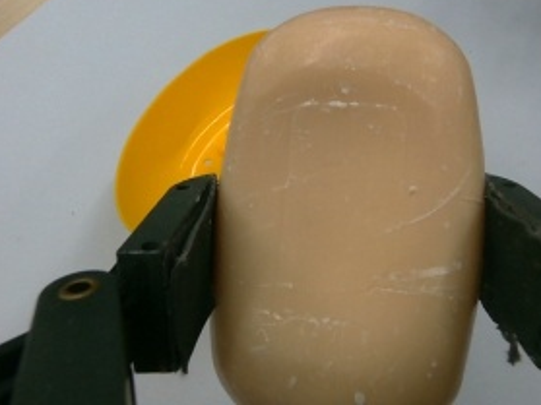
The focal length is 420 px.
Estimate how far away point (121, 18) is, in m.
0.335
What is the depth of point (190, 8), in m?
0.337
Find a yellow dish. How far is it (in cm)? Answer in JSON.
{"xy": [177, 142], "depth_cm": 21.1}
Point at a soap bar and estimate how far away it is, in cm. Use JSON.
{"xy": [350, 196], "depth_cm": 8.0}
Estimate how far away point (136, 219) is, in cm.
17.6
